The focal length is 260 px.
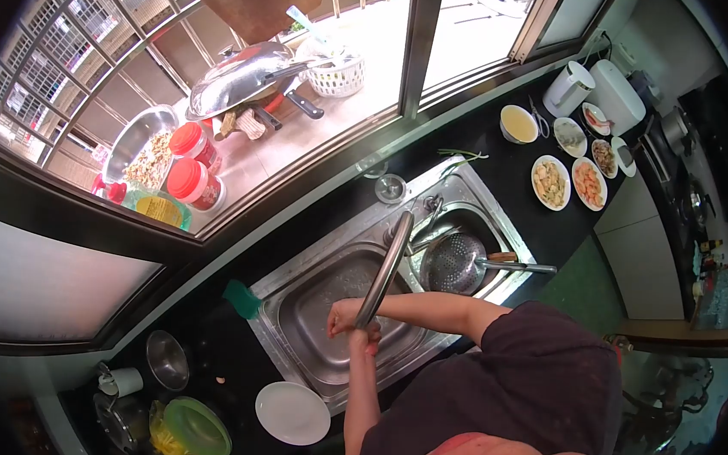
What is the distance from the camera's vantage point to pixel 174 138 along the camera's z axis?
0.481m

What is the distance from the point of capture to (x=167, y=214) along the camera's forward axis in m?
0.480

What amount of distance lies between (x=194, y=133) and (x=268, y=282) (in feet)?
1.499

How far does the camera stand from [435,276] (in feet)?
2.659

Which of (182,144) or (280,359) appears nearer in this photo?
(182,144)

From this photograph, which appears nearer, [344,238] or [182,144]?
[182,144]

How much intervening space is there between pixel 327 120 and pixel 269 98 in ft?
0.525

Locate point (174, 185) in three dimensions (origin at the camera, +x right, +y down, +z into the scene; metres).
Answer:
(-0.403, -0.091, 0.450)

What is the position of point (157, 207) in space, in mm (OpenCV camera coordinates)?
(-452, -46, 448)

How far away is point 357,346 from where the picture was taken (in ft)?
1.789

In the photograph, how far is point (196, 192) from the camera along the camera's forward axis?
473mm

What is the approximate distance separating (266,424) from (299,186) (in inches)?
26.81

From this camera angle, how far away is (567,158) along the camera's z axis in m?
0.747

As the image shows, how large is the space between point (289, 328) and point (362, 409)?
435 millimetres

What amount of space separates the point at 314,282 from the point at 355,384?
44.4 centimetres

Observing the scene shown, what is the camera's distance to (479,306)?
0.403 metres

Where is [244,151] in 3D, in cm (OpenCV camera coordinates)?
(-30.2, -19.4, 60.2)

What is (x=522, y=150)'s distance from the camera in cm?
76.4

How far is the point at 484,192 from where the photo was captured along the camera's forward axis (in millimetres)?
744

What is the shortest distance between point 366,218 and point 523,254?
495 mm
